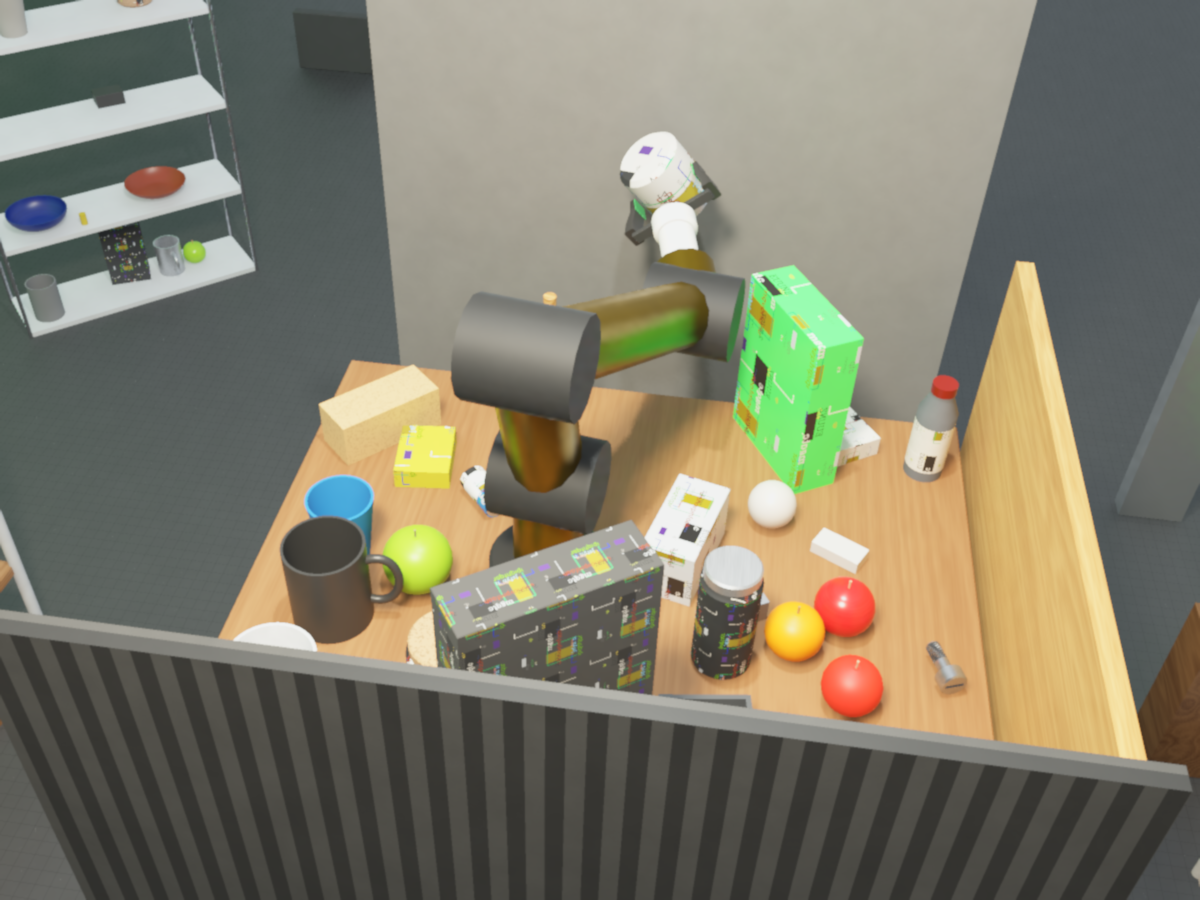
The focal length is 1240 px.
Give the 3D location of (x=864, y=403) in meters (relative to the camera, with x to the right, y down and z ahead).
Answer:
(0.411, -0.072, 1.930)

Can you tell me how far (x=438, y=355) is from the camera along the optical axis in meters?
1.985

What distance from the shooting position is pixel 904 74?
1.580m

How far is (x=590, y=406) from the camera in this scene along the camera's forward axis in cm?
163.9

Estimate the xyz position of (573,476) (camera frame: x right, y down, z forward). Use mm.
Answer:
(-27, 27, 1251)

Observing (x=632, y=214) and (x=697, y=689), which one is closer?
(x=697, y=689)

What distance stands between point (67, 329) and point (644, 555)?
255.5cm

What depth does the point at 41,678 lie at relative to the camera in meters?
0.893

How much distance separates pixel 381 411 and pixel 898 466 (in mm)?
650

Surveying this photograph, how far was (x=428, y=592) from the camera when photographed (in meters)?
1.366

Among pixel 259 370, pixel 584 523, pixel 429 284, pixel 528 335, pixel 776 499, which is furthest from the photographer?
pixel 259 370

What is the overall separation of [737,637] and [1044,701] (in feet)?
0.970

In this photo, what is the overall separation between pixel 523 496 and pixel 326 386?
1837 millimetres

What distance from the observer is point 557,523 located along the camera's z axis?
1.279m

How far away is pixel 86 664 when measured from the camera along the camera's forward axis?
0.874 metres

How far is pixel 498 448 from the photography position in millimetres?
1271

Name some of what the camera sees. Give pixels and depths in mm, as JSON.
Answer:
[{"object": "jar", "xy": [727, 612], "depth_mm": 1229}]

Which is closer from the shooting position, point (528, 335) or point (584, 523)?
point (528, 335)
